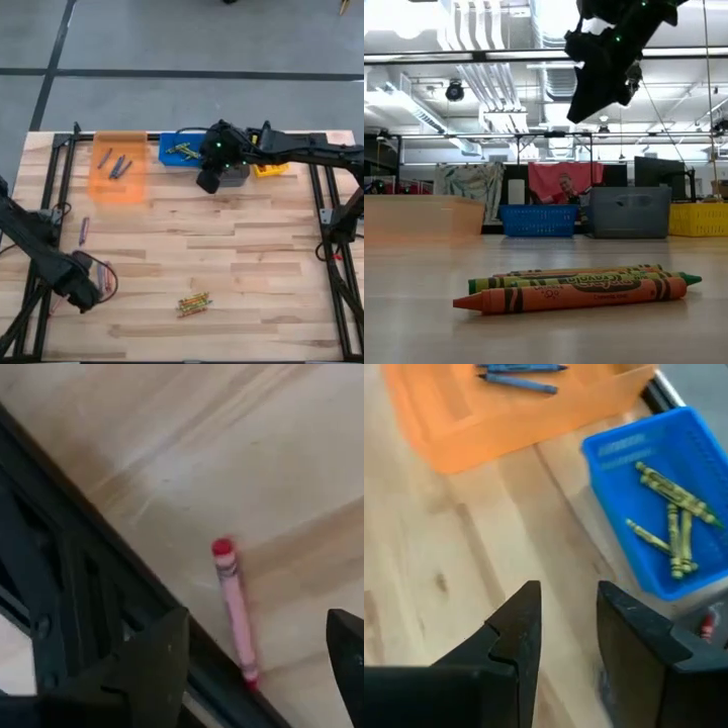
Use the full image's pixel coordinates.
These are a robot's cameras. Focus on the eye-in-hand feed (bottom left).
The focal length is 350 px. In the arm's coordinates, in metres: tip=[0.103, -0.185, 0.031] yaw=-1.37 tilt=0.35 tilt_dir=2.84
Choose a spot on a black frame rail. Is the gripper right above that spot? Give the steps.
Black frame rail: pixel (40, 590)
Going straight down, the gripper lands at: (269, 550)
Error right in the image ≈ -0.077 m
Error up in the image ≈ 0.000 m
Image right, in the arm's axes = (cos(yaw), sin(yaw)) = (cos(-1.37), sin(-1.37)) = (0.199, -0.980)
Image up, in the arm's axes = (-sin(yaw), cos(yaw)) = (0.980, 0.199)
Move = error right * image right + error up * image up = -0.077 * (0.199, -0.980) + 0.000 * (0.980, 0.199) = (-0.015, 0.075) m
New position = tip + move = (0.103, -0.185) + (-0.015, 0.075) = (0.088, -0.110) m
Length of the move = sqrt((-0.015)^2 + 0.075^2) = 0.076 m
Lined up (within 0.02 m)? 0.076 >= 0.02, so no
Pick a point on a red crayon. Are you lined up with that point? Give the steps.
Red crayon: pixel (235, 612)
Going straight down, the gripper lands at: (269, 550)
Error right in the image ≈ -0.014 m
Error up in the image ≈ -0.035 m
Image right, in the arm's axes = (cos(yaw), sin(yaw)) = (cos(-1.37), sin(-1.37)) = (0.199, -0.980)
Image up, in the arm's axes = (-sin(yaw), cos(yaw)) = (0.980, 0.199)
Move = error right * image right + error up * image up = -0.014 * (0.199, -0.980) + (-0.035) * (0.980, 0.199) = (-0.037, 0.007) m
New position = tip + move = (0.103, -0.185) + (-0.037, 0.007) = (0.066, -0.178) m
Length of the move = sqrt((-0.037)^2 + 0.007^2) = 0.038 m
Lined up (within 0.02 m)? 0.038 >= 0.02, so no
